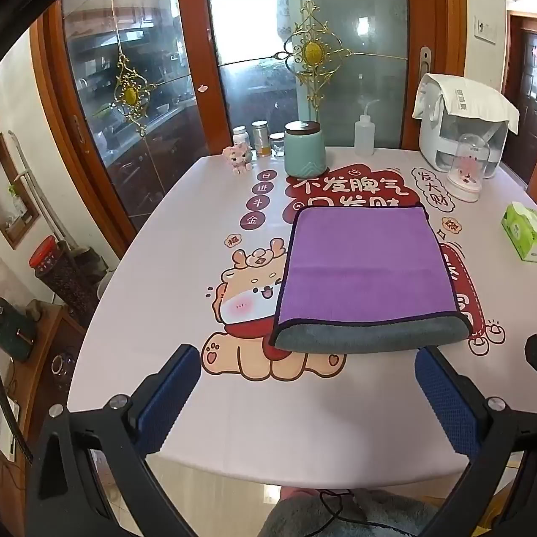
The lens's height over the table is 338 mm.
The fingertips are 216 mm off the table.
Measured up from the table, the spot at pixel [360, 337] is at 15 mm.
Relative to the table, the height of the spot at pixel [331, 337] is 16 mm.
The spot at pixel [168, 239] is 0 mm above the table.
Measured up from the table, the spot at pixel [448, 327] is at 23 mm.
